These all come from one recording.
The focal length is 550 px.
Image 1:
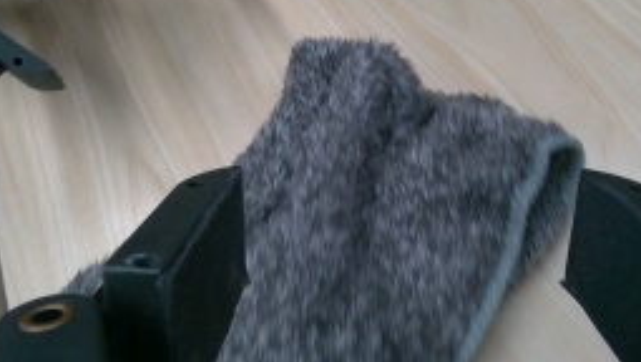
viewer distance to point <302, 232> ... 18 cm
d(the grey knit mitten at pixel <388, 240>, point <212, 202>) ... 11 cm
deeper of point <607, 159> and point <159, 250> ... point <607, 159>
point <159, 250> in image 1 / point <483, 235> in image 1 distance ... 13 cm
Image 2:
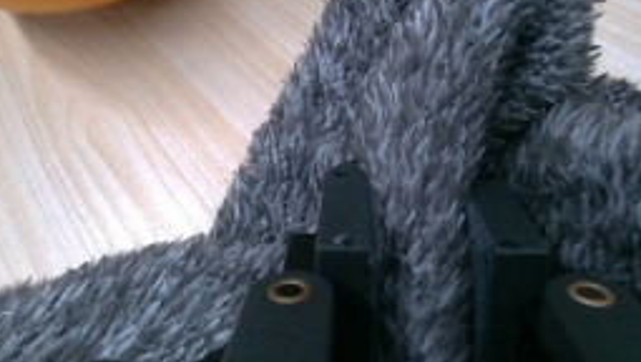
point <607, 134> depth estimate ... 8 cm
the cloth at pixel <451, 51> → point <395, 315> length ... 4 cm
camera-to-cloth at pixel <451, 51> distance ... 8 cm
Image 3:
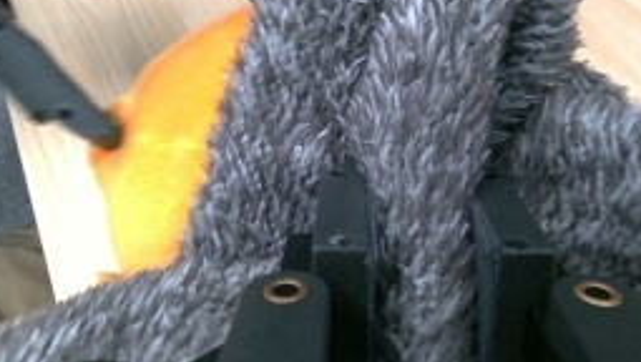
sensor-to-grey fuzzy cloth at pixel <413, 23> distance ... 8 cm
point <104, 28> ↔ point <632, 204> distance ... 31 cm
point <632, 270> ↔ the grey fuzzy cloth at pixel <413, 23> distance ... 5 cm
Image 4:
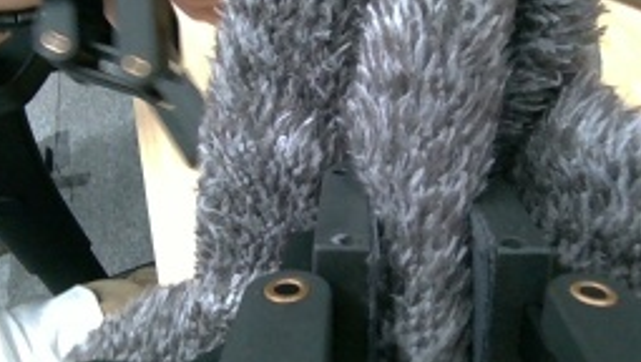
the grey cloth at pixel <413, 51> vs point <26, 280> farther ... point <26, 280>
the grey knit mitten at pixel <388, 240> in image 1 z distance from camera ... 19 cm
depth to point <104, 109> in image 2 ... 20 cm
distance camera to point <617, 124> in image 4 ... 8 cm
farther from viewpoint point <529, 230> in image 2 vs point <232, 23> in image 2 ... point <232, 23> in image 2
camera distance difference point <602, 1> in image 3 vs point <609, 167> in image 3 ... 17 cm
